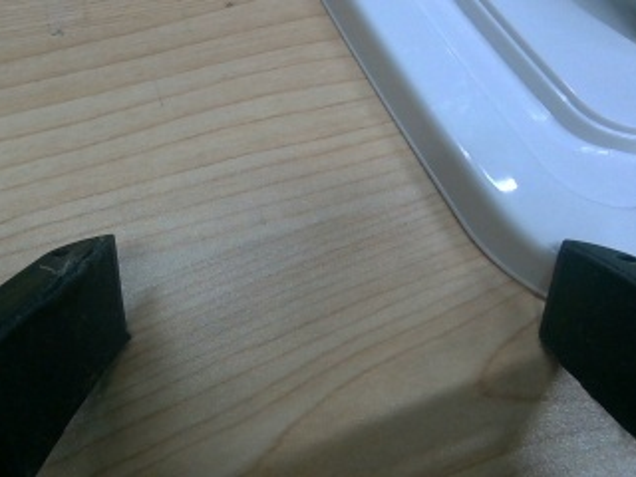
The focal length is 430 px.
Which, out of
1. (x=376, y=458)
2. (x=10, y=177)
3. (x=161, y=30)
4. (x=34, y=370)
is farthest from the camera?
(x=161, y=30)

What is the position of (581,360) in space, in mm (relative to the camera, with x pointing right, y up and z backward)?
(48, -22, -81)

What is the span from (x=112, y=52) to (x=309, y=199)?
7.9 centimetres

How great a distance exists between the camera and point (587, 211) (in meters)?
0.096

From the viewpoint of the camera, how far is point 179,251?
0.341 ft

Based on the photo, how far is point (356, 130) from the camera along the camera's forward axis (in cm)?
12.1

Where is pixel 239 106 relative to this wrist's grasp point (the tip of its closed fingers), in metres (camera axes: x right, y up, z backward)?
(-0.025, 0.046, -0.009)

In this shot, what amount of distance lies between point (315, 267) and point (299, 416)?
3.4cm

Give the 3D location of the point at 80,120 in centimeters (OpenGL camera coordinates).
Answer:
(-6.8, 3.4, -11.8)

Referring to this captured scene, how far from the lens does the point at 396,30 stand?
122 mm

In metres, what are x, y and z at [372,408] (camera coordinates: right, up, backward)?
(0.011, -0.036, -0.092)

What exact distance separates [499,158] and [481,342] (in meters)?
0.042

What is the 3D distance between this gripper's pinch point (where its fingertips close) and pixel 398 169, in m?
0.032

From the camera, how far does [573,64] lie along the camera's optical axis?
0.402 feet

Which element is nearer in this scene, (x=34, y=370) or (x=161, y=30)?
(x=34, y=370)

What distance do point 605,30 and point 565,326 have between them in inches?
3.71

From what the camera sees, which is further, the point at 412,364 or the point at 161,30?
the point at 161,30

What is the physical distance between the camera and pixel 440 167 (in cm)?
11.5

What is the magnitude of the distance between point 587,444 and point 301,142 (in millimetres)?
95

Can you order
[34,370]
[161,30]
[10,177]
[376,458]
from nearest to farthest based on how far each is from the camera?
1. [34,370]
2. [376,458]
3. [10,177]
4. [161,30]

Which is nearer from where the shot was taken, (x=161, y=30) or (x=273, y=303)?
(x=273, y=303)

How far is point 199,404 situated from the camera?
90 millimetres

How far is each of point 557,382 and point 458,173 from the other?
5.2cm

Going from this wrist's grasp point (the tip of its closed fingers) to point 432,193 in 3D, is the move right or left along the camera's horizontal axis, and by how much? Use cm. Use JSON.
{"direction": "right", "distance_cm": 2.7}

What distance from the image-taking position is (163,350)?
3.70 inches

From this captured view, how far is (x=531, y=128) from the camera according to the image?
0.109m

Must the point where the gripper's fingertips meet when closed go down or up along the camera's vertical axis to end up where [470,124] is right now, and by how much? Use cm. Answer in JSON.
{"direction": "up", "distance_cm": 3.4}
